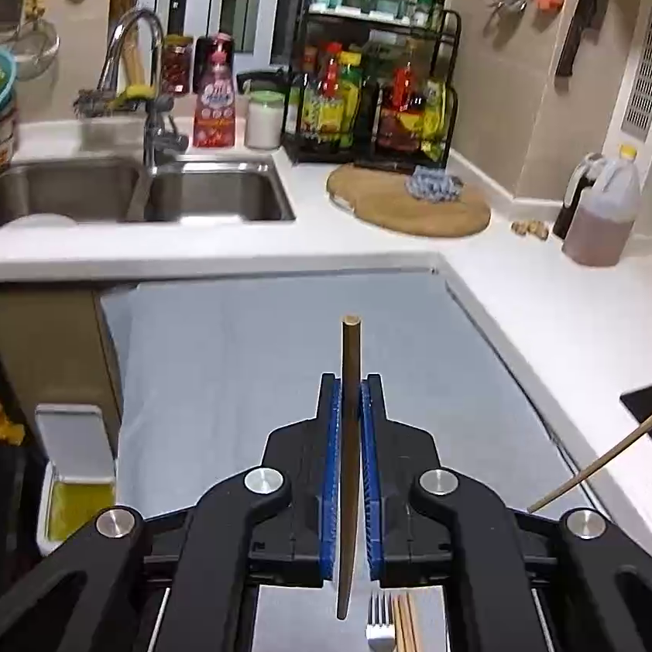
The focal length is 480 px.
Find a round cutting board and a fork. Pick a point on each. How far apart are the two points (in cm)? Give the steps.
Round cutting board: at (375, 196), depth ≈ 95.4 cm
Fork: at (379, 629), depth ≈ 32.5 cm
Offset in the image plane ≈ 46.0 cm
Depth offset = 95.4 − 32.5 = 62.9 cm
Straight-line distance = √(offset in the image plane² + depth offset²) = √(46.0² + 62.9²) = 77.9 cm
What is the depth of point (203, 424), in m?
0.50
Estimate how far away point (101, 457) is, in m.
0.83
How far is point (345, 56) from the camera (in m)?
1.07
